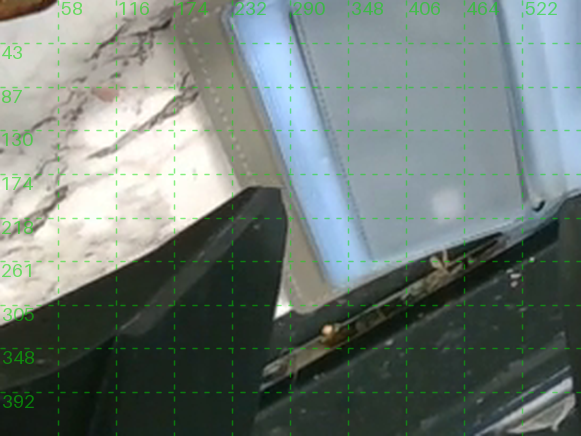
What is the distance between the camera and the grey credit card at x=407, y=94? 9.0 in
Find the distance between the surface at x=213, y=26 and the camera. 8.6 in
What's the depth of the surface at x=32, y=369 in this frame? 3.1 in
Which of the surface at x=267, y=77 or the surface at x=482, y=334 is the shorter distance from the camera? the surface at x=267, y=77
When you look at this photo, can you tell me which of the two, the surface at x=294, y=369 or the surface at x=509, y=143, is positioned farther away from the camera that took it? the surface at x=294, y=369
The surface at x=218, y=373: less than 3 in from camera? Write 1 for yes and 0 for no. 0
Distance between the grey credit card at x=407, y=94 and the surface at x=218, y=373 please 5.1 in
